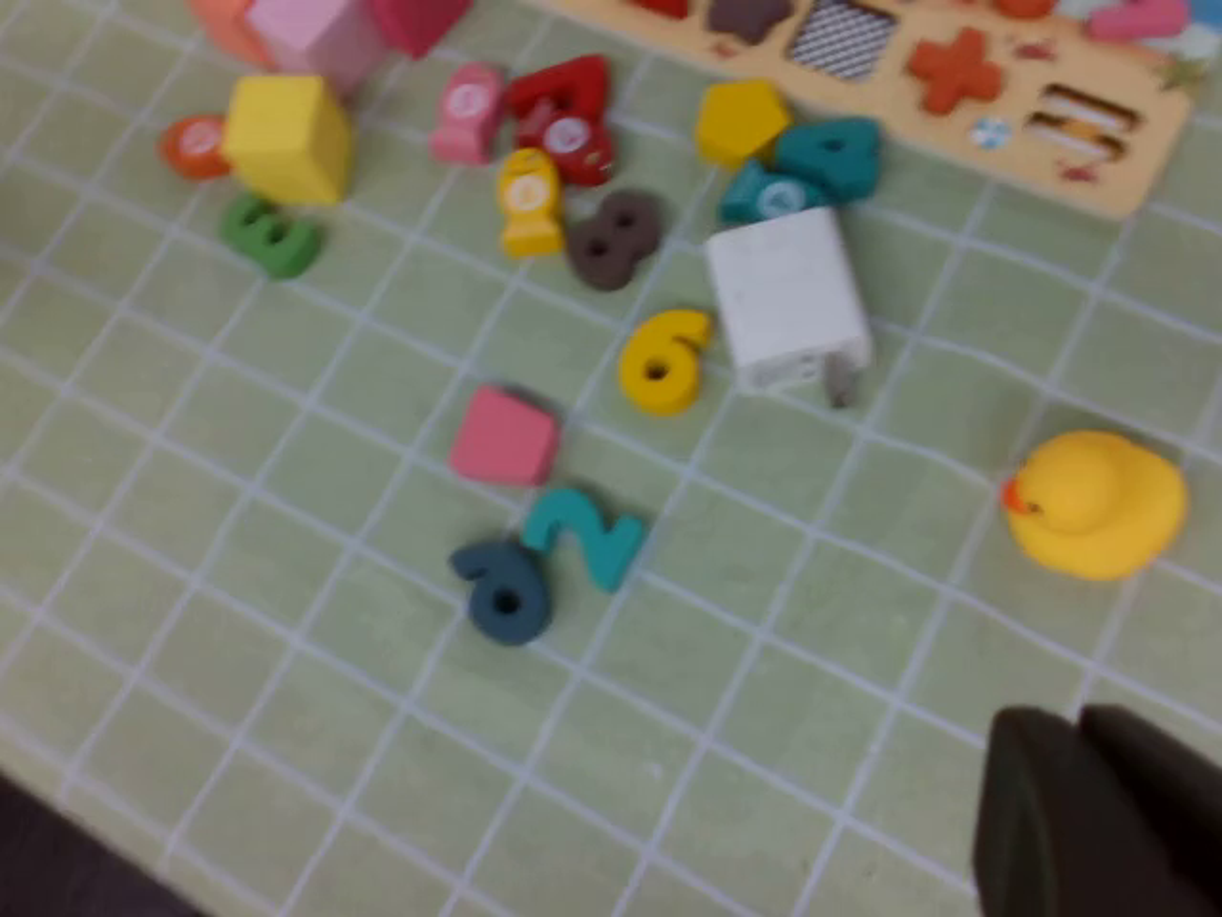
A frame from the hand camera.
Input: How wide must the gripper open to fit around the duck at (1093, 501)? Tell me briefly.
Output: To fit around the duck at (1093, 501), the fingers should spread 5.2 cm.
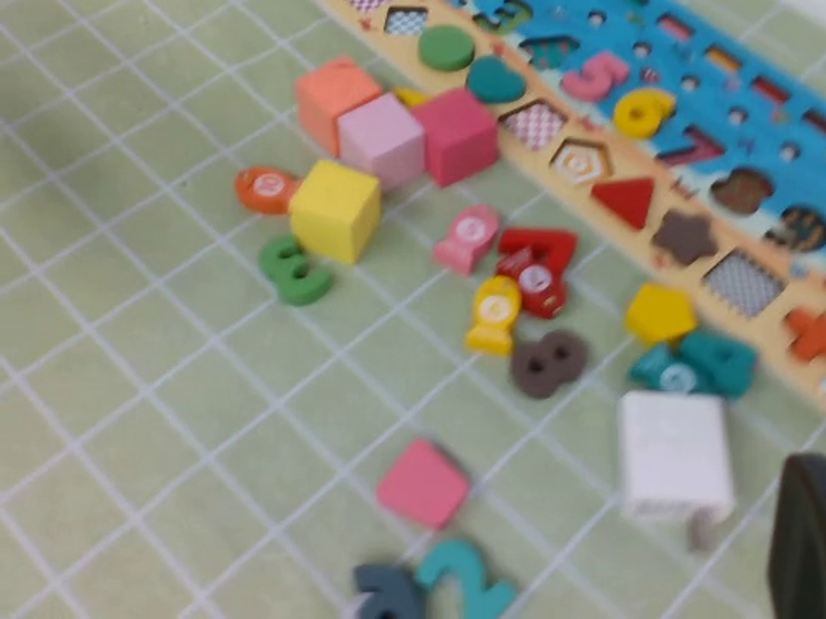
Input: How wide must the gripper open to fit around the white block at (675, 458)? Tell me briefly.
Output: To fit around the white block at (675, 458), the fingers should spread 4.7 cm.
